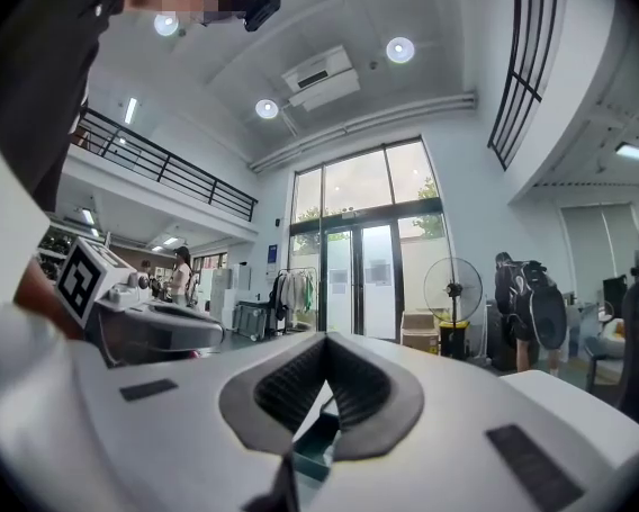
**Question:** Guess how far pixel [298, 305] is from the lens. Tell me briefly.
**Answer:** The distance between the lens and pixel [298, 305] is 3.43 meters.

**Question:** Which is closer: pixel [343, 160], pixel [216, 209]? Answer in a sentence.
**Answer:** Of pixel [343, 160] and pixel [216, 209], the one in front from the camera's view is pixel [216, 209].

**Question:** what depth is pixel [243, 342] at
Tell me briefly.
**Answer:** Looking through the camera, pixel [243, 342] is about 3.12 meters away.

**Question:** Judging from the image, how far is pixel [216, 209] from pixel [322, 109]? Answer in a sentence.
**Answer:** A string stretched from pixel [216, 209] to pixel [322, 109] would measure 3.90 meters.

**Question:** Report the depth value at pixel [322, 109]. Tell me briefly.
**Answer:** Along the camera's viewing axis, pixel [322, 109] is 3.82 meters out.

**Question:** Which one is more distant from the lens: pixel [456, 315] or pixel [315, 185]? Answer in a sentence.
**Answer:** In terms of distance to the camera, between pixel [456, 315] and pixel [315, 185] the larger belongs to pixel [315, 185].

